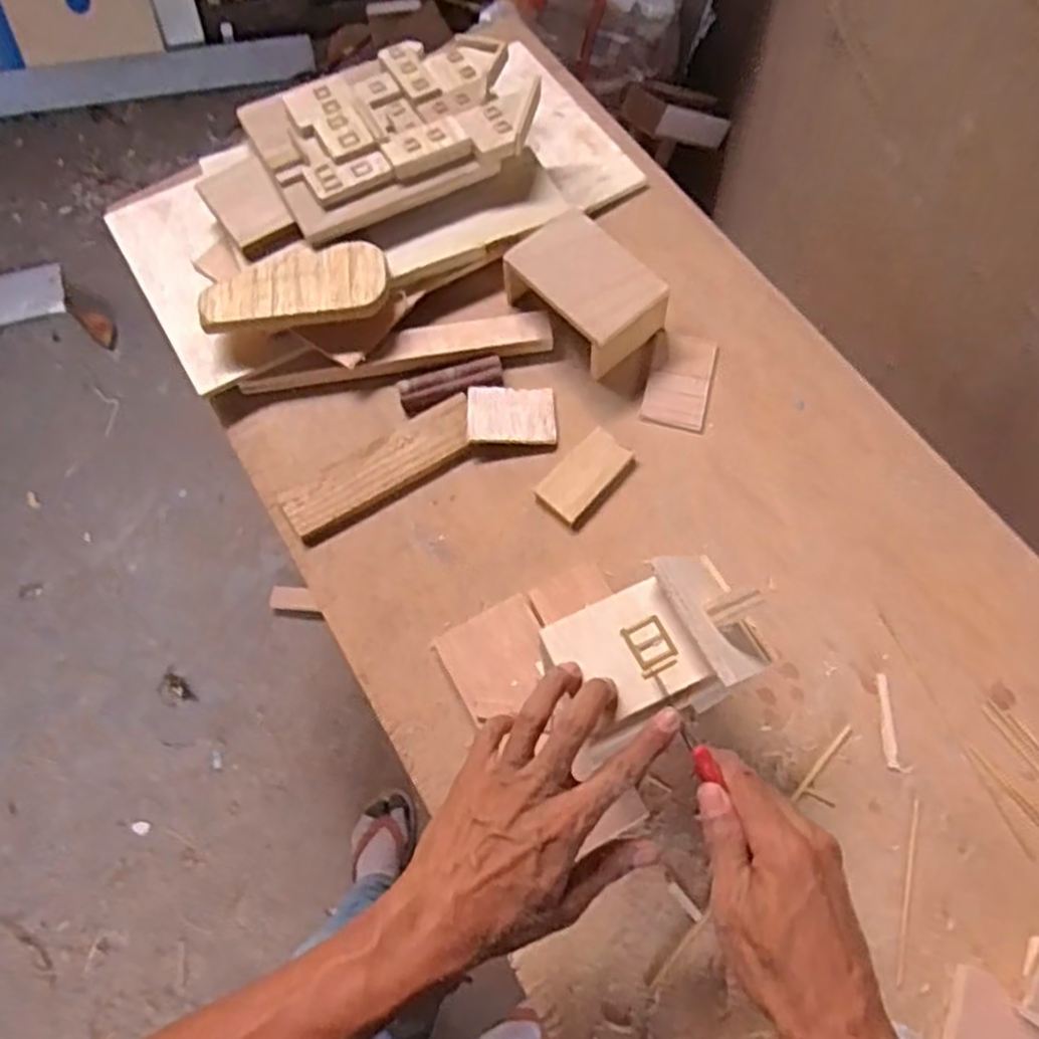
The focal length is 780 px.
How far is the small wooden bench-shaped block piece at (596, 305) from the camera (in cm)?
72.6
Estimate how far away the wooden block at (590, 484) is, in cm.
68.0
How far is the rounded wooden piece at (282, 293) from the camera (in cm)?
71.6
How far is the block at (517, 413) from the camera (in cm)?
70.2
